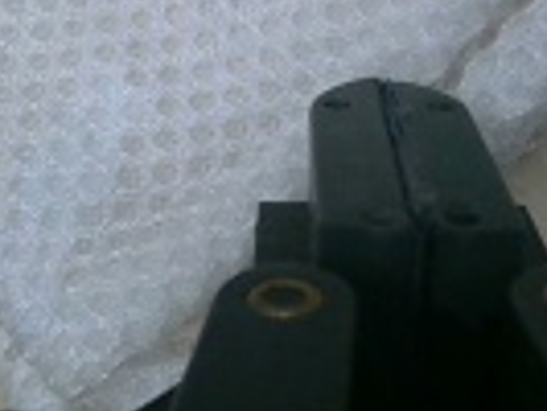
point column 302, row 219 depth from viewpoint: 8.5 centimetres
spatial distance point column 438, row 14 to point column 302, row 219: 3.1 centimetres
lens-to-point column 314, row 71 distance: 10.1 centimetres
